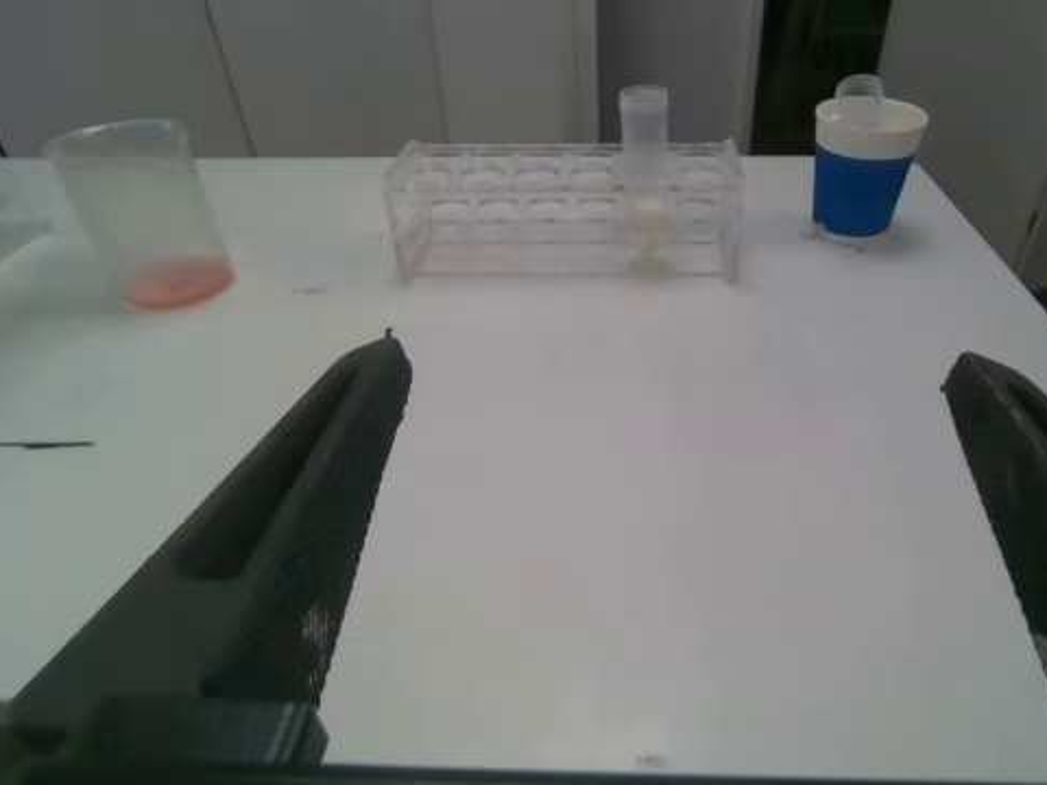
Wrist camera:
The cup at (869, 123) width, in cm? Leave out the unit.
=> 6.7
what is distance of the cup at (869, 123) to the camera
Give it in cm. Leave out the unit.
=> 49.9
